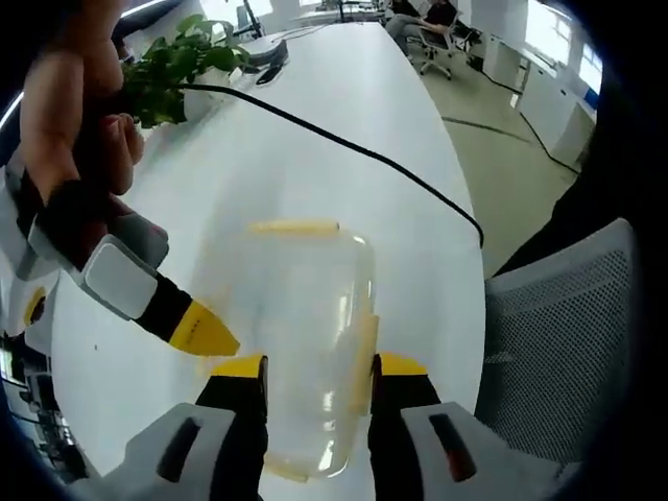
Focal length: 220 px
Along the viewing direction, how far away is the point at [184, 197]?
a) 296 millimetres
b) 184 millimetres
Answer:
a
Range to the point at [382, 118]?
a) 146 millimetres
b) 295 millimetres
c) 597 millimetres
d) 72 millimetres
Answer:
b
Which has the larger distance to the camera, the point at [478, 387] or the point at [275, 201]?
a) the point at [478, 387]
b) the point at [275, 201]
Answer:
b
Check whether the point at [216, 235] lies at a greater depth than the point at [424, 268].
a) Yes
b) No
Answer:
a
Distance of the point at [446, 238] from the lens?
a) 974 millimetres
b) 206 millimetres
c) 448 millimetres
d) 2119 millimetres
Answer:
b
